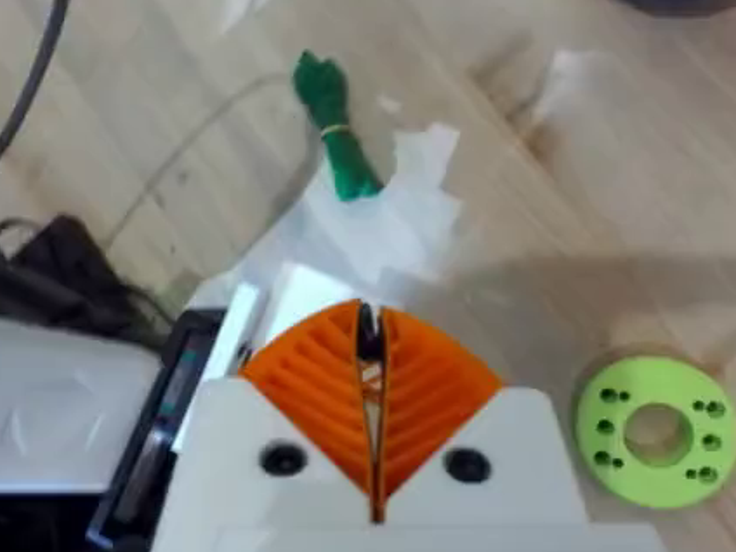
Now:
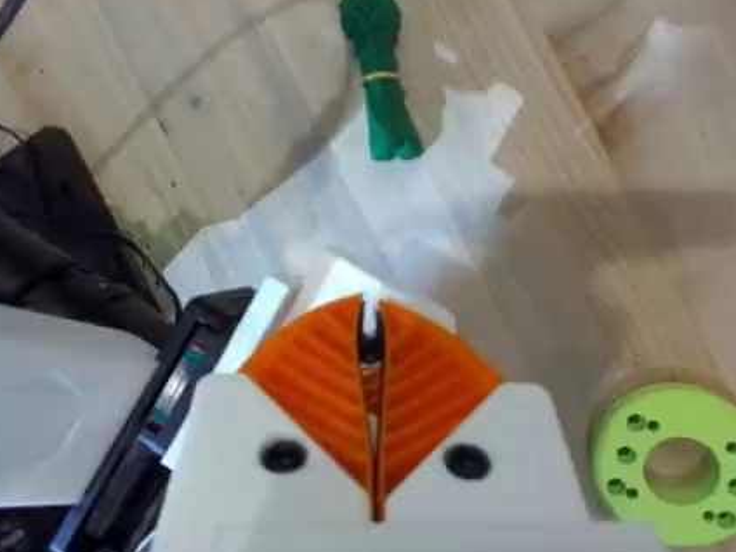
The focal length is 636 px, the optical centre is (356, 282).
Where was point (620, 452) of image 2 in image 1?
[600, 425]
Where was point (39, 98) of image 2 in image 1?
[50, 195]
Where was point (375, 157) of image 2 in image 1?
[342, 197]
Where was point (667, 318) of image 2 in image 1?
[620, 299]
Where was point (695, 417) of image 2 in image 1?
[662, 384]
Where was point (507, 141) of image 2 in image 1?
[452, 169]
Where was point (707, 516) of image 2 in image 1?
[689, 474]
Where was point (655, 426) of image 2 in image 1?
[626, 396]
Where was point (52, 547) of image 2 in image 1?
[88, 532]
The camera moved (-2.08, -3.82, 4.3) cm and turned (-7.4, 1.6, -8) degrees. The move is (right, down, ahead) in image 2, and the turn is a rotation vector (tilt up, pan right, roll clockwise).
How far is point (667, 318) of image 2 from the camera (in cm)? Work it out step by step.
Match in image 1: (620, 299)
Lens distortion: small
Corrected for the turn = (620, 299) rotated by (7.4, -1.6, 8) degrees = (601, 252)
Shift in x = 601 - 667 = -66 px
Pixels from centre = 601 - 356 = 245 px
Depth = (focal length · move right - pixels from centre · move ahead) / shift = (636 · (-2.08) - 245 · 4.3) / (-66) = (-1322.88 - 1053.5) / (-66) = -2376.38 / (-66) = 36.0 cm
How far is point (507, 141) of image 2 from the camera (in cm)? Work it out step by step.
Match in image 1: (452, 169)
Lens distortion: small
Corrected for the turn = (452, 169) rotated by (7.4, -1.6, 8) degrees = (458, 97)
Shift in x = 458 - 507 = -49 px
Pixels from centre = 458 - 356 = 102 px
Depth = (focal length · move right - pixels from centre · move ahead) / shift = (636 · (-2.08) - 102 · 4.3) / (-49) = (-1322.88 - 438.6) / (-49) = -1761.48 / (-49) = 35.9 cm
